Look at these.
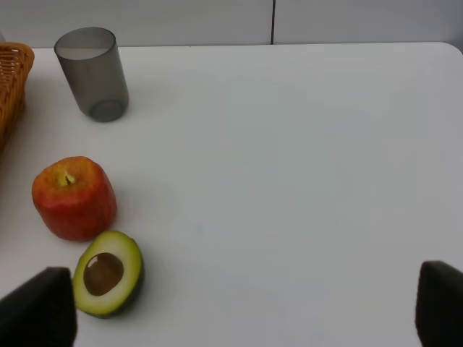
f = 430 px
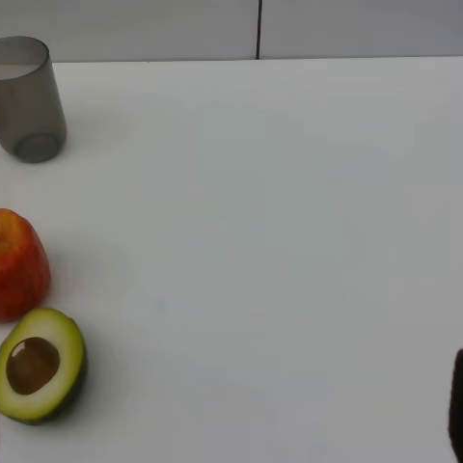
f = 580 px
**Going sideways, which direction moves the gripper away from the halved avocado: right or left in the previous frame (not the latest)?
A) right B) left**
A

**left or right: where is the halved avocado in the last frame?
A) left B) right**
A

